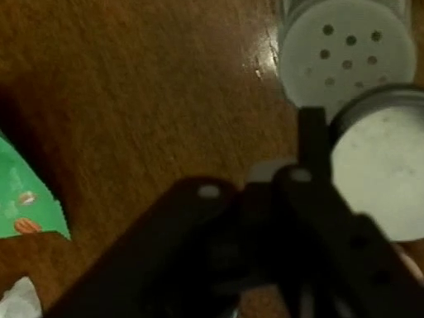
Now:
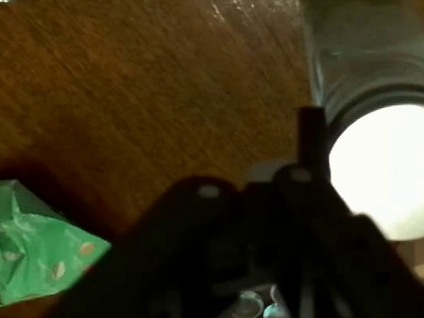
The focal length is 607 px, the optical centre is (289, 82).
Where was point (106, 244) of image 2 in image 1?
[50, 202]
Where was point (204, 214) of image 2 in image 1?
on the gripper
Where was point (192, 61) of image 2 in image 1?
[190, 25]
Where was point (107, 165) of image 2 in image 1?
[76, 114]
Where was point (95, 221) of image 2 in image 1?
[47, 174]
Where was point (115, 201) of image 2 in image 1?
[71, 156]
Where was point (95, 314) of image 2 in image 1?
on the gripper
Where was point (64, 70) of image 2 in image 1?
[66, 1]
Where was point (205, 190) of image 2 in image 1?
on the gripper
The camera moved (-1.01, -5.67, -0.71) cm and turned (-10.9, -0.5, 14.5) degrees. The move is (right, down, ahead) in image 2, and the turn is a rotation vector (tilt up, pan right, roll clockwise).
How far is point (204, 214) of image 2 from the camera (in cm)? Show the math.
Match in image 1: it moves with the camera, so can't triangulate
Depth ≈ 11.0 cm
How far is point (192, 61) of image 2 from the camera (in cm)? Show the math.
Match in image 1: (190, 25)
Lens distortion: small
With the camera's turn undone = (190, 25) rotated by (10.9, 0.5, -14.5) degrees = (166, -66)
Shift in y = -66 - 61 = -127 px
Pixels from centre = -66 - 82 = -148 px
Depth = (focal length · move down - pixels from centre · move ahead) / shift = (607 · (-5.67) - (-148) · (-0.71)) / (-127) = (-3441.69 - 105.08) / (-127) = -3546.77 / (-127) = 27.9 cm
